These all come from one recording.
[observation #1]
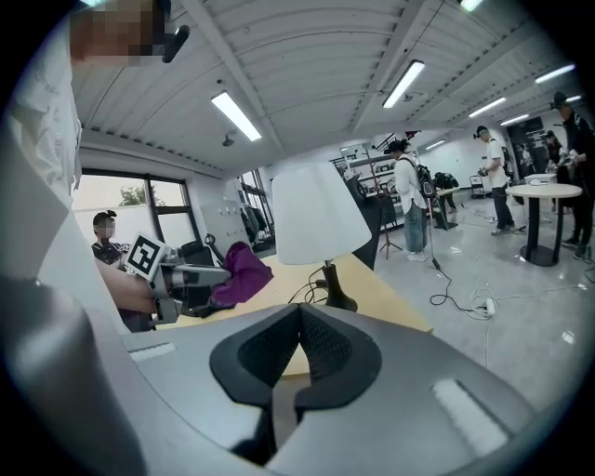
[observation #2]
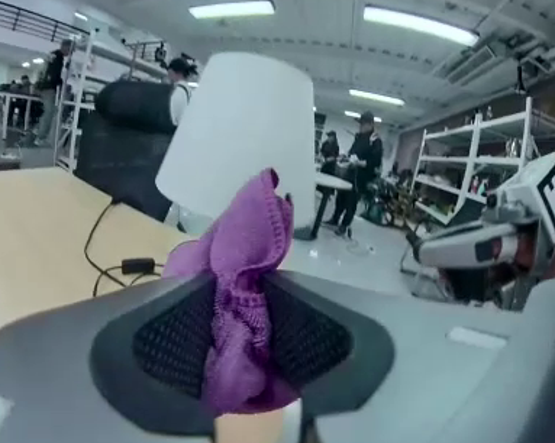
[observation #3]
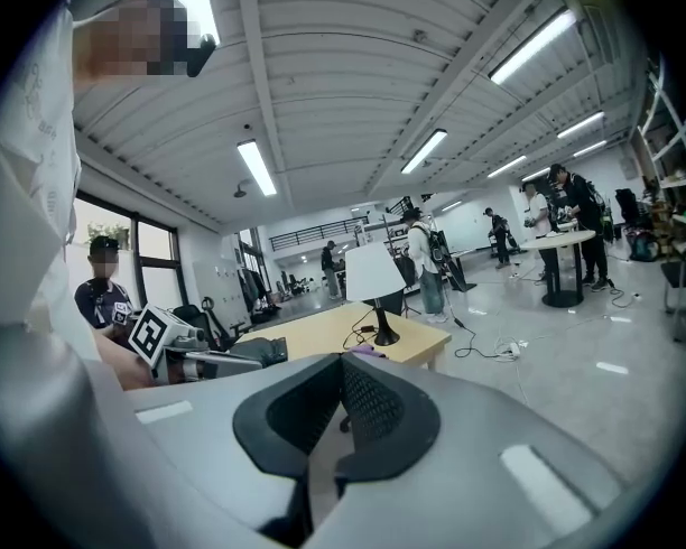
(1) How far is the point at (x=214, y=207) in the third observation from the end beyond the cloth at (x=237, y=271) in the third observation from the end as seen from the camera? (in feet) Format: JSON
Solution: {"value_ft": 8.3}
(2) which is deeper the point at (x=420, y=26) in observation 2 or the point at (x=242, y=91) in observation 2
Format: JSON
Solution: {"value": "point at (x=420, y=26) in observation 2"}
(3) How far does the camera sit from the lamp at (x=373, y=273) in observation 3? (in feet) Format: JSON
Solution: {"value_ft": 1.7}
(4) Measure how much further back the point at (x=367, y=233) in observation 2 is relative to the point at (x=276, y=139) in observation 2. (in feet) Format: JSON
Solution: {"value_ft": 10.8}
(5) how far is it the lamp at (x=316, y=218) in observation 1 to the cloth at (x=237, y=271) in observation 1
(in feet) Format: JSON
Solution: {"value_ft": 0.5}
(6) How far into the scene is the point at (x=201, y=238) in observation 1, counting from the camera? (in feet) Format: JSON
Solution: {"value_ft": 8.9}
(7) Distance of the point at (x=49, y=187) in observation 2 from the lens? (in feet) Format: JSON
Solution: {"value_ft": 1.5}
